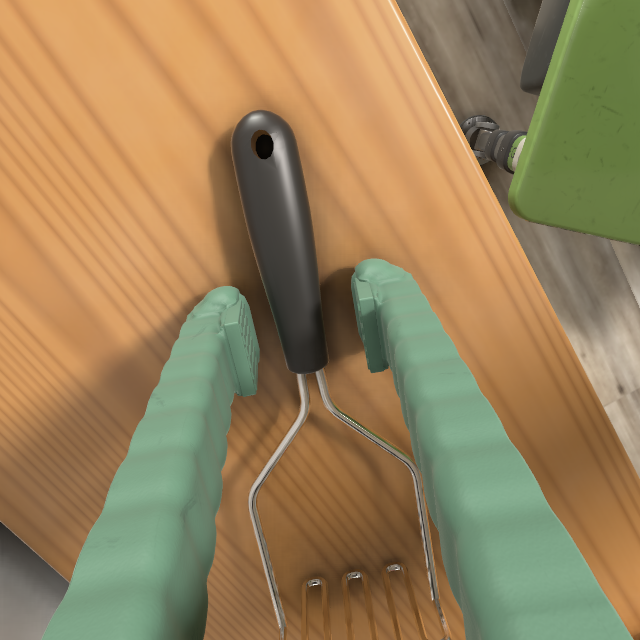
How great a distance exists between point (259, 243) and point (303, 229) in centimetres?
1.9

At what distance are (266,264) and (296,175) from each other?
0.038 metres

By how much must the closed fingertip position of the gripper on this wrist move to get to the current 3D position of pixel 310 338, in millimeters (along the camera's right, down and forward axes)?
(3, 9, -9)

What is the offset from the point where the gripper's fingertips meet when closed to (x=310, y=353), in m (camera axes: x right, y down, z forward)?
(0.003, 0.015, -0.007)

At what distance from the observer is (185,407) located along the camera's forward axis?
0.468 ft

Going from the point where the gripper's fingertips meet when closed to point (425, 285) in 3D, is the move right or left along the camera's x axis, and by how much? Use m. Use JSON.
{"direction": "right", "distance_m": 0.058}

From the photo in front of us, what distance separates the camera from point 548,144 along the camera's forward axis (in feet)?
1.842

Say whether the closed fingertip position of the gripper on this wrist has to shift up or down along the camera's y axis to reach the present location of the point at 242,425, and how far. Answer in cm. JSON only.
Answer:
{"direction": "down", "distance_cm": 5.6}

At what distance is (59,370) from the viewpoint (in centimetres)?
25.2

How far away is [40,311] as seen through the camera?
0.793 feet

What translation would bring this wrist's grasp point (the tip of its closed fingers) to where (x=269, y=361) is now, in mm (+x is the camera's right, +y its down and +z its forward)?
(-18, 21, 23)

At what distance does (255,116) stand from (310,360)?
104 millimetres

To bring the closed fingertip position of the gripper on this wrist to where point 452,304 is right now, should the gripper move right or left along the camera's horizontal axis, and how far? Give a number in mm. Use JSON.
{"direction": "right", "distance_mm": 73}

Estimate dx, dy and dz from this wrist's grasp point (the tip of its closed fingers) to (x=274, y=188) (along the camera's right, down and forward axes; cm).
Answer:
(-1.1, -5.2, -2.9)

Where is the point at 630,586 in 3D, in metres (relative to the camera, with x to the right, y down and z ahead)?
(0.196, 0.169, 0.322)

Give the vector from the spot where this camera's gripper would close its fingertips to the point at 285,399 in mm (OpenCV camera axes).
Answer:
(-11, 42, 31)

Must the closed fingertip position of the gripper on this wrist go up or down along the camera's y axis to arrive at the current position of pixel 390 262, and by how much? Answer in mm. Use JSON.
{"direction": "up", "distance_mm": 27}

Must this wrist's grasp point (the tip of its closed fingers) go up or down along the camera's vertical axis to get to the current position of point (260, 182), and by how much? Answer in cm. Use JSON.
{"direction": "up", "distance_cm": 5.5}

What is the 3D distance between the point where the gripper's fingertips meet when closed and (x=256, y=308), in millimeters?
28

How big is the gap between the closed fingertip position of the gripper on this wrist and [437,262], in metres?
0.070
